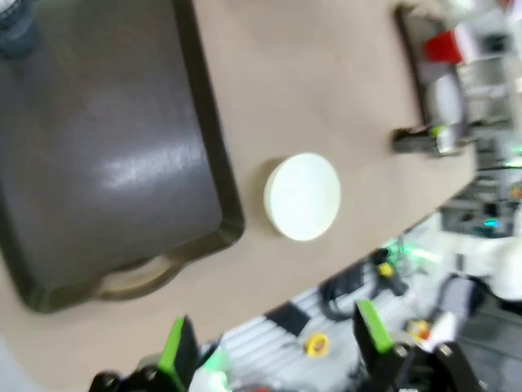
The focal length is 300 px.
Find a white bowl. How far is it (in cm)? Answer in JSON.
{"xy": [303, 197], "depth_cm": 37.2}
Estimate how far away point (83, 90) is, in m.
0.266
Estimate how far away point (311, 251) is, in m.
0.448
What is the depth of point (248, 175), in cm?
38.2
